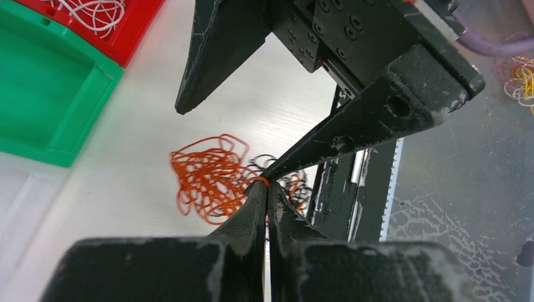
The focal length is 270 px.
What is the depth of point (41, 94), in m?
0.30
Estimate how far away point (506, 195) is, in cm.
49.5
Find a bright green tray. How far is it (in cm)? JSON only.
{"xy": [60, 78], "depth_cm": 30.4}
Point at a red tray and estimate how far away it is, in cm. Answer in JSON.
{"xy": [117, 45], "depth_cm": 28.4}
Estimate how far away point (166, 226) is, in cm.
32.9
